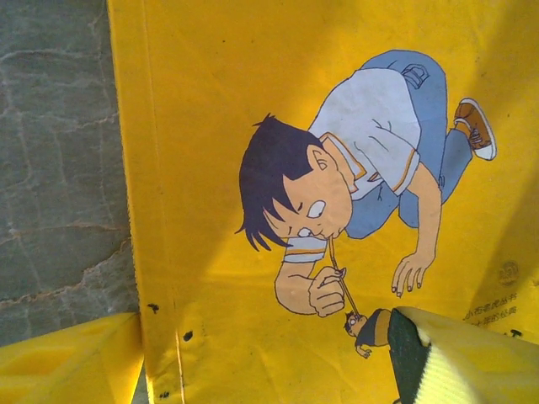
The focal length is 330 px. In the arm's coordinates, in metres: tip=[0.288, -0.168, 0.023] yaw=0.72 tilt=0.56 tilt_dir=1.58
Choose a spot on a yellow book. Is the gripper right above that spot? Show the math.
Yellow book: at (253, 101)
Spot straight below the gripper: (266, 322)
Offset right in the image ≈ -0.003 m
Offset up in the image ≈ 0.063 m
Image right, in the arm's axes = (cos(yaw), sin(yaw)) = (cos(0.72), sin(0.72)) = (0.752, 0.659)
Image up, in the arm's axes = (-sin(yaw), cos(yaw)) = (-0.659, 0.752)
Move = offset right · image right + offset up · image up = -0.003 · (0.752, 0.659) + 0.063 · (-0.659, 0.752) = (-0.044, 0.045) m
New position = tip + move = (0.288, -0.168) + (-0.044, 0.045) = (0.244, -0.123) m
Distance to move = √((-0.044)² + 0.045²) = 0.063 m
Lined up (within 0.02 m)? 0.063 ≥ 0.02, so no
